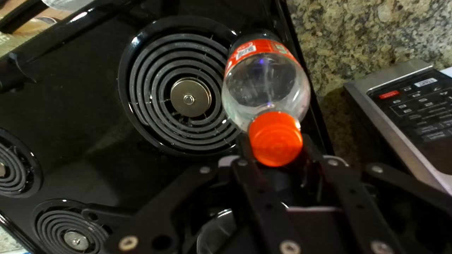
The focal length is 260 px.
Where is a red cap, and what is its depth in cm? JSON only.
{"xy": [275, 135], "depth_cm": 15.1}
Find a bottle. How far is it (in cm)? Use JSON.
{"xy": [266, 92], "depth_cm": 17.9}
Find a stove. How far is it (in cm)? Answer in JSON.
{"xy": [113, 117], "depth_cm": 44.1}
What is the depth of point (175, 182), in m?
0.109
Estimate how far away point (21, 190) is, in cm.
54.8
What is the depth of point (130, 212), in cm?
40.7
